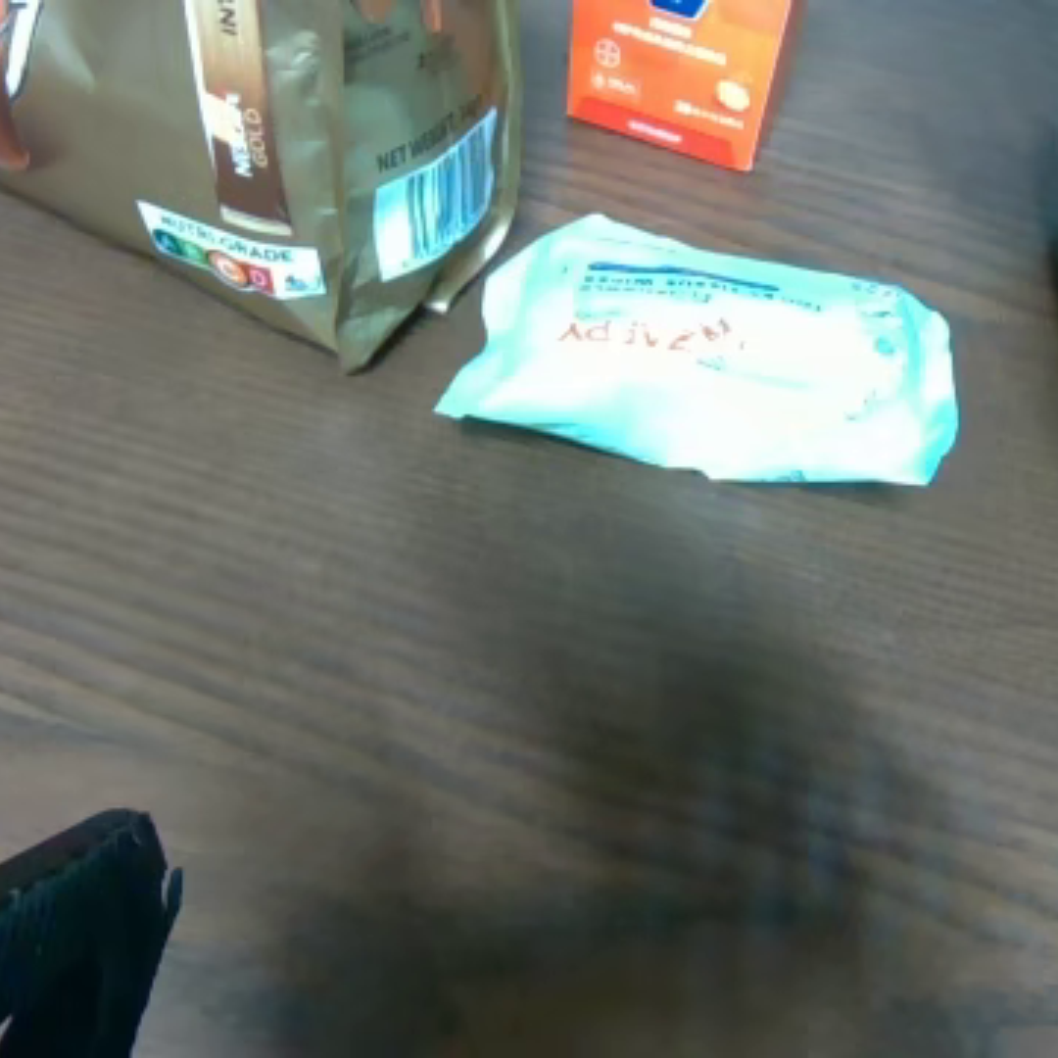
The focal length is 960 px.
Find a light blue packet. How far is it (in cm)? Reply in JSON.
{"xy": [742, 368], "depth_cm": 23.4}
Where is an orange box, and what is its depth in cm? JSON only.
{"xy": [668, 57], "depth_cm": 30.2}
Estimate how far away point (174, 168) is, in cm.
21.6
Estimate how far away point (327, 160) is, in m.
0.204
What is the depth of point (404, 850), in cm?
18.9
